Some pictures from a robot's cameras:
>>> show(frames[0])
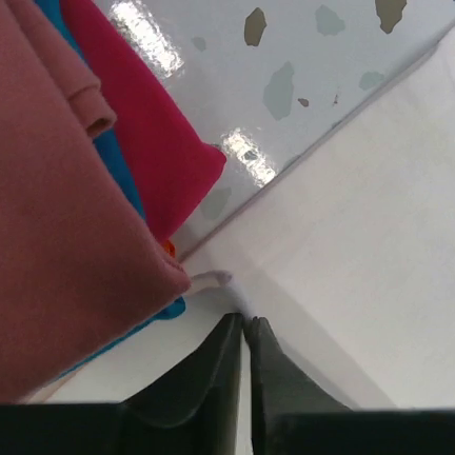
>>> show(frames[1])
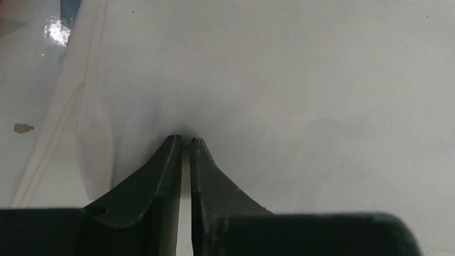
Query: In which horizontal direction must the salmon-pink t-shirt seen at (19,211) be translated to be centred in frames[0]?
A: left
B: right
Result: B: right
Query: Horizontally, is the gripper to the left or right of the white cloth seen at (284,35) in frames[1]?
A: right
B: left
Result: B: left
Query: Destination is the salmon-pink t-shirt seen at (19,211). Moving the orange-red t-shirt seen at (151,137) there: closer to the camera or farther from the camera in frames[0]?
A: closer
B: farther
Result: A: closer
